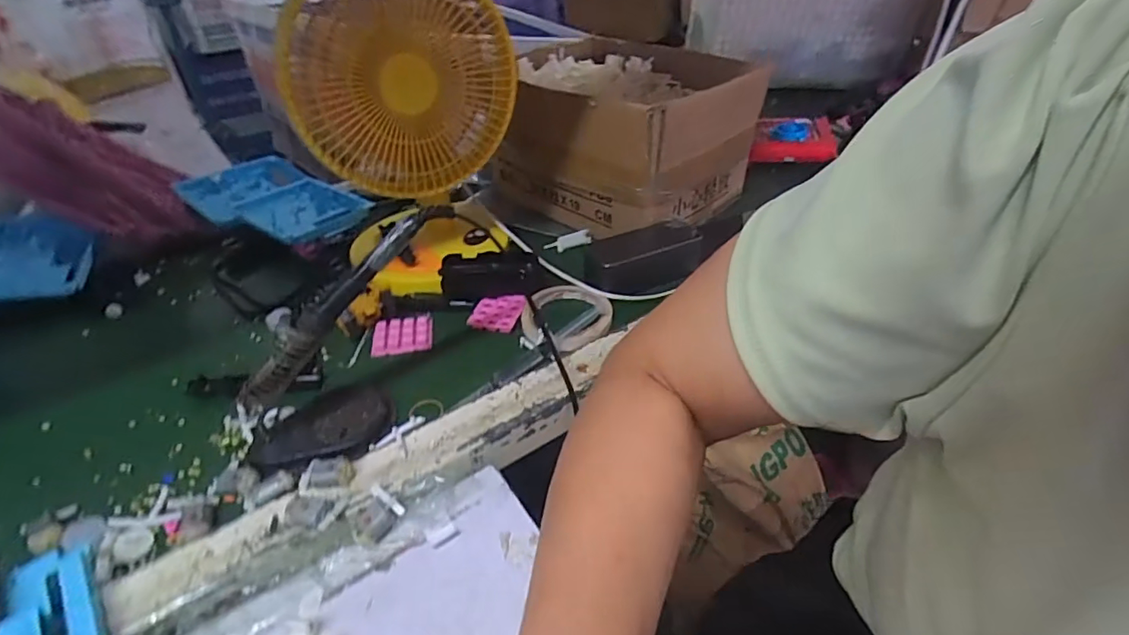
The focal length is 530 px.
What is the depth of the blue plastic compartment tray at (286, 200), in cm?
75.3
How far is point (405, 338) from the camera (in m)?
0.54
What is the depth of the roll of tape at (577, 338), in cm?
55.9
